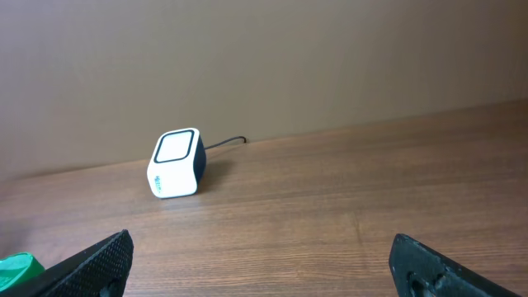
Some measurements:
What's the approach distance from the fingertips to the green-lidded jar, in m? About 0.131 m.
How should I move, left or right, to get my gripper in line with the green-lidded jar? Left.
